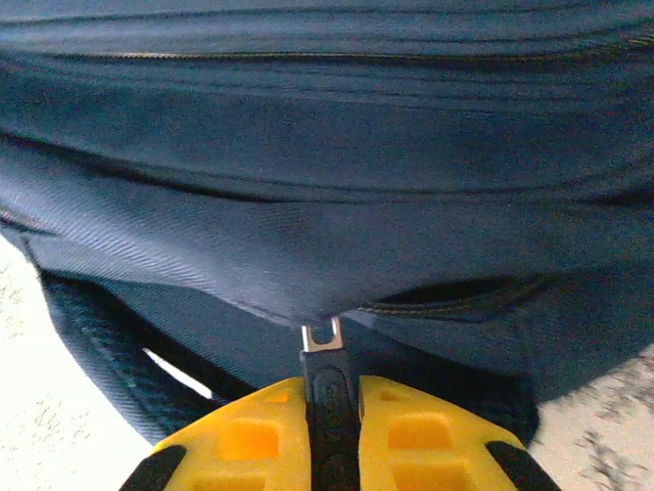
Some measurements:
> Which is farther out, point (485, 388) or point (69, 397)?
Point (69, 397)
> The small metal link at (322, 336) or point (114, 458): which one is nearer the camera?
The small metal link at (322, 336)
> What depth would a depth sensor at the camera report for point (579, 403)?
12.6 centimetres
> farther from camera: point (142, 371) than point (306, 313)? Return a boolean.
True
